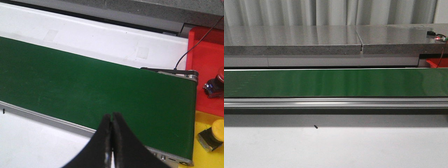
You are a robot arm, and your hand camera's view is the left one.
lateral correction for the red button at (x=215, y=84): 21.8 cm to the right.
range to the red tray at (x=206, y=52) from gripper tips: 43.5 cm.
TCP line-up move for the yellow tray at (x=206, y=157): 18.0 cm to the right, 18.3 cm down.
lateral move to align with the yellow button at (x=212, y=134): 17.1 cm to the right.
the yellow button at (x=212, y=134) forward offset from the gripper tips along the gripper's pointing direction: 14.5 cm.
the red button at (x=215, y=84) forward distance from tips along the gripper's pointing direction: 23.6 cm.
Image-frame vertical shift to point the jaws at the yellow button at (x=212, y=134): Down.
